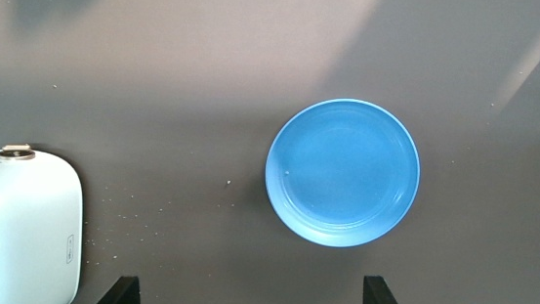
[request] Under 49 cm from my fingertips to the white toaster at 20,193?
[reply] Yes.
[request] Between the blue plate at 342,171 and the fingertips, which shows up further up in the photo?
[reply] The blue plate at 342,171 is further up in the photo.
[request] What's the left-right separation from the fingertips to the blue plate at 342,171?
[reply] 9.8 cm to the right.
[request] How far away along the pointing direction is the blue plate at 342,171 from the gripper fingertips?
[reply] 34.4 cm or so.
